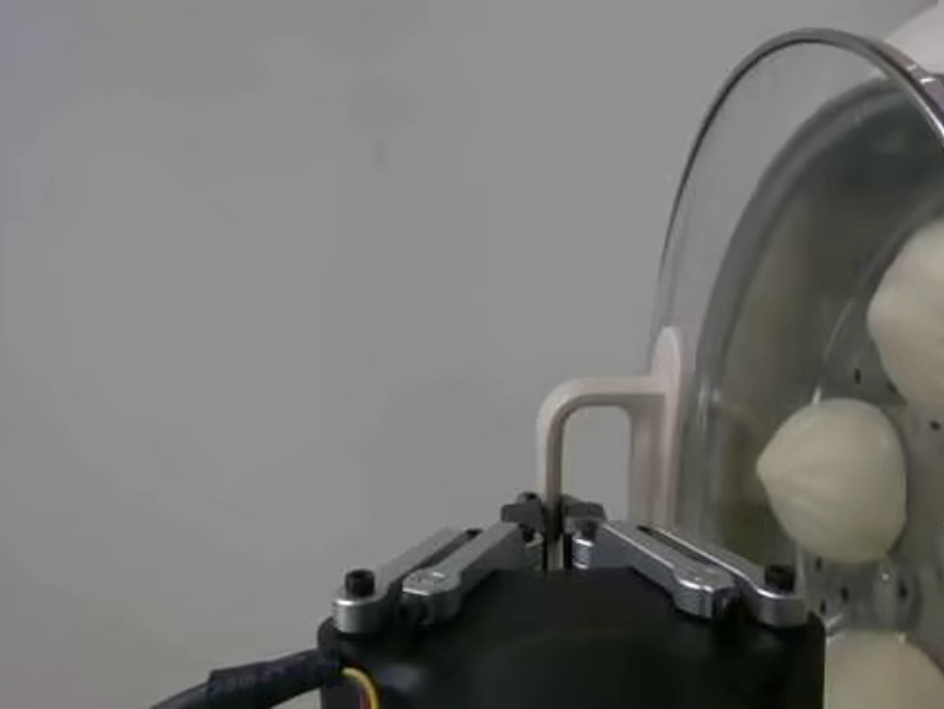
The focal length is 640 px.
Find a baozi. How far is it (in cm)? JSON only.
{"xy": [835, 478], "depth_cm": 27.6}
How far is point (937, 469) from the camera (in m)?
0.257
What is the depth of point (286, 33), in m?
0.540
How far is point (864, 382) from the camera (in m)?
0.305
